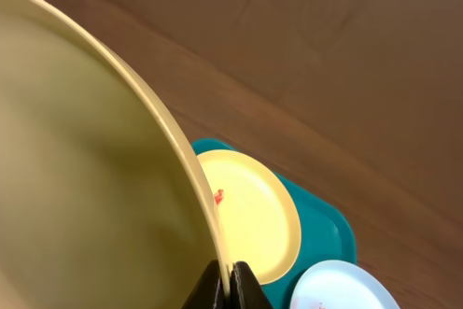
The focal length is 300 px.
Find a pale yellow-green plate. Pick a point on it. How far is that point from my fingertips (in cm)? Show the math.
Where the fingertips would meet: at (226, 278), depth ≈ 9.5 cm
Pale yellow-green plate: at (259, 222), depth ≈ 41.8 cm
Forward = object depth - fingertip depth = 41.8 - 9.5 = 32.3 cm
Right of the fingertips ≈ 4.6 cm
Down from the fingertips ≈ 4.2 cm
Straight-line distance = √(forward² + right² + down²) = √(32.3² + 4.6² + 4.2²) = 32.9 cm
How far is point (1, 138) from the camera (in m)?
0.112
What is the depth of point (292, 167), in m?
0.530
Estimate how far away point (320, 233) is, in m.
0.472
